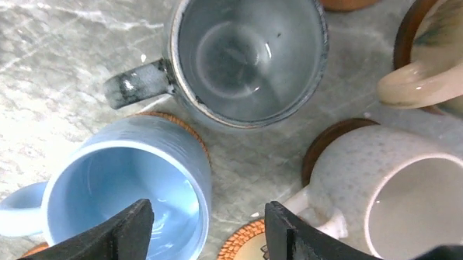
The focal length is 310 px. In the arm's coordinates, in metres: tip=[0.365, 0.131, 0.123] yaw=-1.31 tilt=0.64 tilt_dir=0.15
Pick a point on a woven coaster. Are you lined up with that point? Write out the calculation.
Woven coaster: at (255, 228)
Where the gripper would land if it went straight down: (210, 180)
Offset right in the image: about 0.044 m
Offset up in the image: about -0.065 m
Image right, in the arm's axes = (cos(yaw), sin(yaw)) = (cos(-1.31), sin(-1.31)) = (0.258, -0.966)
Image up, in the arm's axes = (-sin(yaw), cos(yaw)) = (0.966, 0.258)
Move = offset right * image right + offset up * image up = 0.044 * (0.258, -0.966) + (-0.065) * (0.966, 0.258) = (-0.051, -0.059) m
New position = tip + move = (0.365, 0.131) + (-0.051, -0.059) = (0.314, 0.072) m
Length of the move = sqrt((-0.051)^2 + (-0.059)^2) = 0.078 m
Lined up (within 0.02 m)? 0.078 >= 0.02, so no
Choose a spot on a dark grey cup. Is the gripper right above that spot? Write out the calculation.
Dark grey cup: at (242, 62)
Where the gripper would land if it went straight down: (210, 180)
Offset right in the image: about 0.028 m
Offset up in the image: about 0.074 m
Image right, in the arm's axes = (cos(yaw), sin(yaw)) = (cos(-1.31), sin(-1.31)) = (0.258, -0.966)
Image up, in the arm's axes = (-sin(yaw), cos(yaw)) = (0.966, 0.258)
Move = offset right * image right + offset up * image up = 0.028 * (0.258, -0.966) + 0.074 * (0.966, 0.258) = (0.079, -0.008) m
New position = tip + move = (0.365, 0.131) + (0.079, -0.008) = (0.444, 0.123) m
Length of the move = sqrt(0.079^2 + (-0.008)^2) = 0.079 m
Lined up (within 0.02 m)? 0.079 >= 0.02, so no
